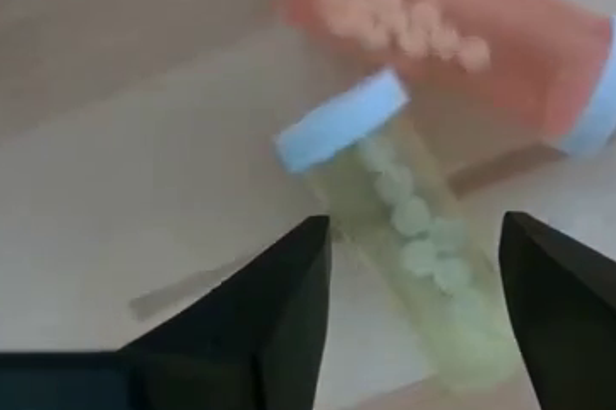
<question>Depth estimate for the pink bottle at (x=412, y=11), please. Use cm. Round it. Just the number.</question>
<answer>11</answer>
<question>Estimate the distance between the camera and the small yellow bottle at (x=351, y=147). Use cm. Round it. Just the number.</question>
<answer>11</answer>
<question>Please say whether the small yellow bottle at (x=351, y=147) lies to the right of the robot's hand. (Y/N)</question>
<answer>N.</answer>
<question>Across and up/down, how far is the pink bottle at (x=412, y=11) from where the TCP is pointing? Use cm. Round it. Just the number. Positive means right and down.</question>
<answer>[0, -4]</answer>
